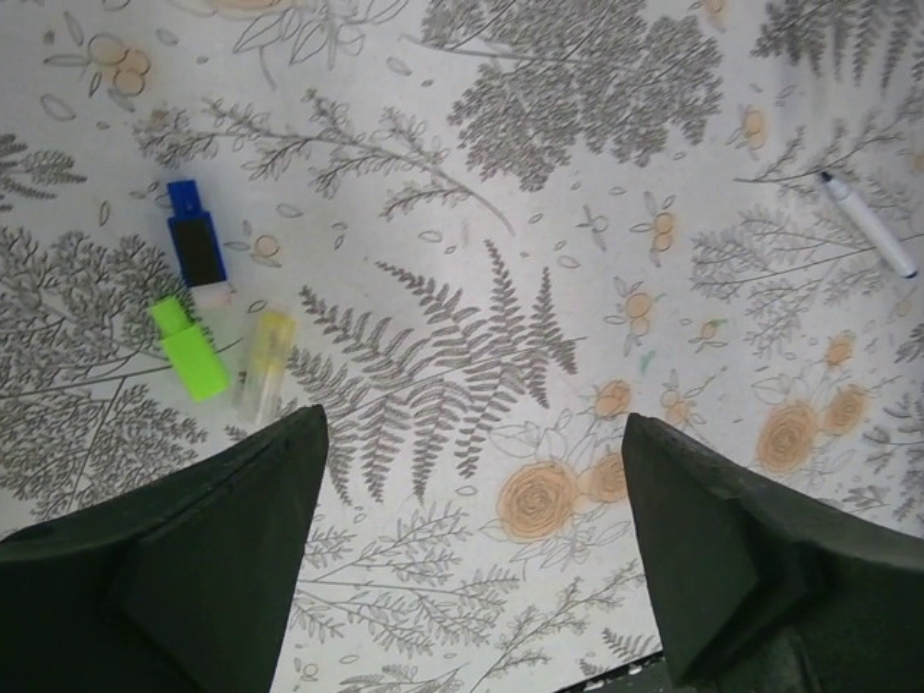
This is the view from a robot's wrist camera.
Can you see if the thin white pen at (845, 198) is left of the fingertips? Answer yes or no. No
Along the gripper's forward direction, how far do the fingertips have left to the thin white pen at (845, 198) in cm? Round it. Along the gripper's pointing direction, the thin white pen at (845, 198) lies ahead of the fingertips by 16 centimetres.
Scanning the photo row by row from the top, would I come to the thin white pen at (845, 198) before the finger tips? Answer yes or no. Yes.
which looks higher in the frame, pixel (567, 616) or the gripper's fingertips In the frame, the gripper's fingertips appear higher than pixel (567, 616).
